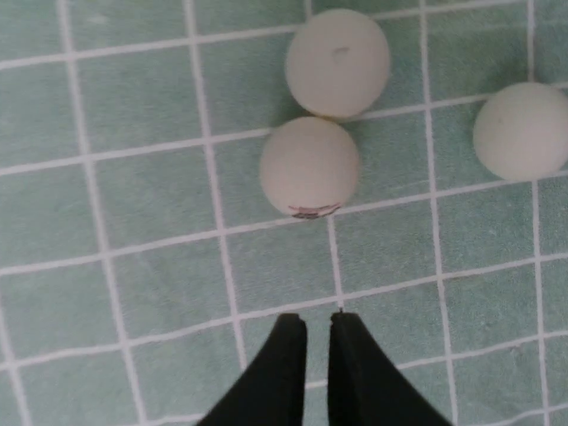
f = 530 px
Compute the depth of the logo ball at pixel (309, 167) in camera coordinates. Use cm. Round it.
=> approx. 21 cm
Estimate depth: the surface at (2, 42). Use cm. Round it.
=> approx. 22 cm
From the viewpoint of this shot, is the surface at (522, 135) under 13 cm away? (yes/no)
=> no
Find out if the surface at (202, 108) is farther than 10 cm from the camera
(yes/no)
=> yes
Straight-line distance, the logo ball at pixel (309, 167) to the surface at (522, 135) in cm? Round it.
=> approx. 9 cm
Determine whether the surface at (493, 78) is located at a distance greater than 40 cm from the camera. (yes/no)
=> no
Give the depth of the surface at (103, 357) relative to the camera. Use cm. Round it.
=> approx. 24 cm
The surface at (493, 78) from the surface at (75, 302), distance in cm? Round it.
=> approx. 21 cm
